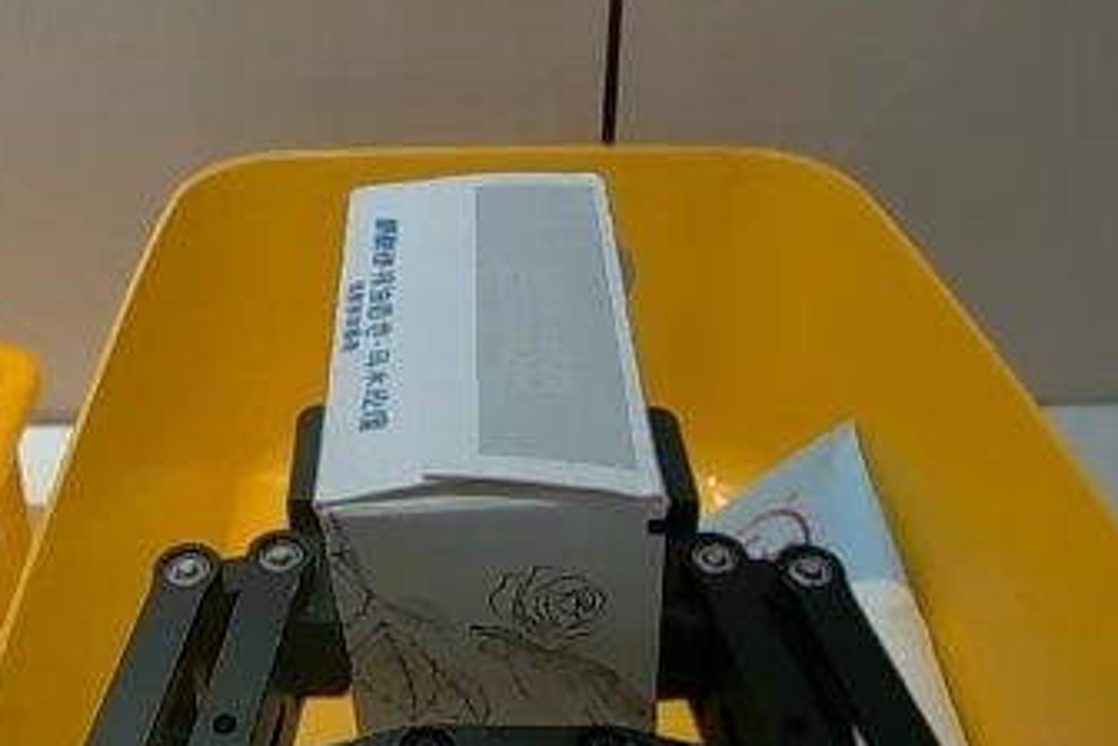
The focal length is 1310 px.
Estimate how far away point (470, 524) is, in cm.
14.0
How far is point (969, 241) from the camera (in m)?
0.452
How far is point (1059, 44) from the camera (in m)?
0.420
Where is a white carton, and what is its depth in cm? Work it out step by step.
Pixel: (487, 491)
Edges: (320, 455), (649, 451)
Apparent size = √((649 - 320)² + (455 - 451)²) = 329 px
Physical size ≈ 3.6 cm
Distance from the camera = focal length · physical size / apparent size = 1310 · 3.6 / 329 = 14.3 cm
